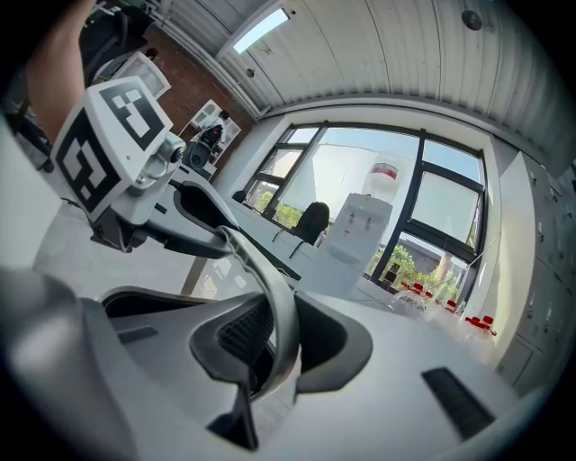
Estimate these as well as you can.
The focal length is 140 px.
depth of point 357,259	69.8 cm.
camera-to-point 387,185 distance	79.5 cm.
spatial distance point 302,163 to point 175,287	231.3 cm.
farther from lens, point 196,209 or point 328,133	Point 328,133.
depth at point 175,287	37.3 cm.
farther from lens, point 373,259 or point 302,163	Point 302,163.
